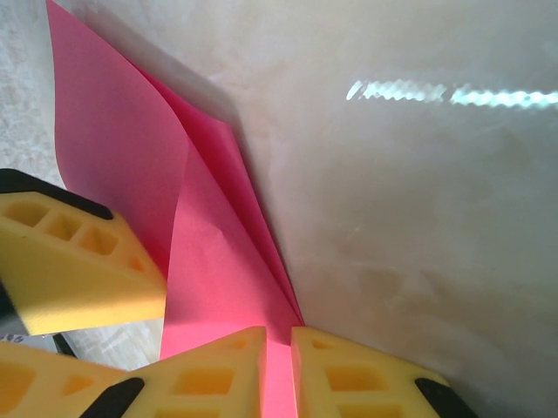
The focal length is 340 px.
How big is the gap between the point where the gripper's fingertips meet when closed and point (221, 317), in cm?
2.1

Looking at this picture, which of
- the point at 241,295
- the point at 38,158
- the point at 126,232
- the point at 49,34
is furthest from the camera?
the point at 38,158

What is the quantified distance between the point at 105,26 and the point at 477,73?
0.115 m

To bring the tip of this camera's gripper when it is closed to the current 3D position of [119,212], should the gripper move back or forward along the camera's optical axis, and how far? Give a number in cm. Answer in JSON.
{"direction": "forward", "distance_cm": 3.8}

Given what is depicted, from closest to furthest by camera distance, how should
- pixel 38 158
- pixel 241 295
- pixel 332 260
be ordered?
pixel 332 260 < pixel 241 295 < pixel 38 158

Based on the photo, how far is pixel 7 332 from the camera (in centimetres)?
10.1

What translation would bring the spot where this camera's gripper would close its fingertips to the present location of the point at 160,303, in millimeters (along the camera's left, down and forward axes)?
(38, -6, 15)

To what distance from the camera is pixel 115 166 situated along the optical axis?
128 millimetres

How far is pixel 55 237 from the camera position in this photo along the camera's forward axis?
10.1cm

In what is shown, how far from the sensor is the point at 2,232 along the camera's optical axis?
92 millimetres

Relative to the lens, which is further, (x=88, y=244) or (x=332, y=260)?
(x=88, y=244)

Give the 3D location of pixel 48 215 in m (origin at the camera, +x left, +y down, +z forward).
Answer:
(0.072, 0.001, 0.105)

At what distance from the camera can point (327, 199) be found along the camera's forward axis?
6.9 cm

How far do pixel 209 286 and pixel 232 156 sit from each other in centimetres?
4.0

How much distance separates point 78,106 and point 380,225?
0.426ft

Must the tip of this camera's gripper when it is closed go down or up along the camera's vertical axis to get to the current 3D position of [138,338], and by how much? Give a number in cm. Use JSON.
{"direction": "down", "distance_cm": 4.0}

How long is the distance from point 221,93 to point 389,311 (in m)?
0.061

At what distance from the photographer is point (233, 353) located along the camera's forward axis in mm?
73

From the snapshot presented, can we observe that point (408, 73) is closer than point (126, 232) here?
Yes

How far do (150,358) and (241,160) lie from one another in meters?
0.167

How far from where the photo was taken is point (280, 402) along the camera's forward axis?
95mm

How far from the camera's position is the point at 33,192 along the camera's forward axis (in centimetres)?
10.7

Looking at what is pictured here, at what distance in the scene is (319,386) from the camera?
0.200ft

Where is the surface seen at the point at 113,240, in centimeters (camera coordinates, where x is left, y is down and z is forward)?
(5.5, 0.9, 11.4)

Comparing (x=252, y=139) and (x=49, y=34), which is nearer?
(x=252, y=139)

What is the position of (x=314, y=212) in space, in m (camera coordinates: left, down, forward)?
(-0.007, 0.000, 0.072)

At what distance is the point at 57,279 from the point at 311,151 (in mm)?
81
